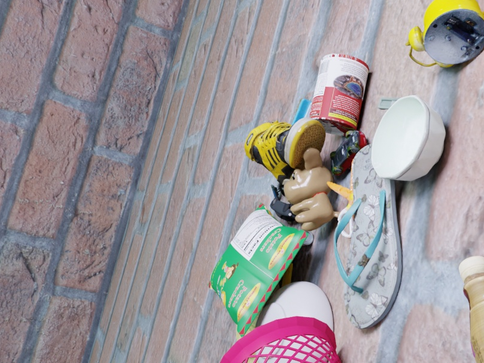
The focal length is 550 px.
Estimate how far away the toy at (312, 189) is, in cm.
93.0
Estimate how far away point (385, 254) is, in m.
0.751
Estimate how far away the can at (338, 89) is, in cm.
95.6
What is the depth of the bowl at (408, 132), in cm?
74.9
